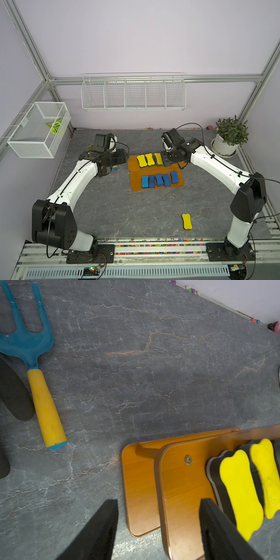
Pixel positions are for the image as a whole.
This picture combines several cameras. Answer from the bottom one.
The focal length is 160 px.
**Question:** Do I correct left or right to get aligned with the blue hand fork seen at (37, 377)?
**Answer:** Left, judging by the image.

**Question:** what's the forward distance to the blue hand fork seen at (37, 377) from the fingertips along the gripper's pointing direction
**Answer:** 14 centimeters ahead.

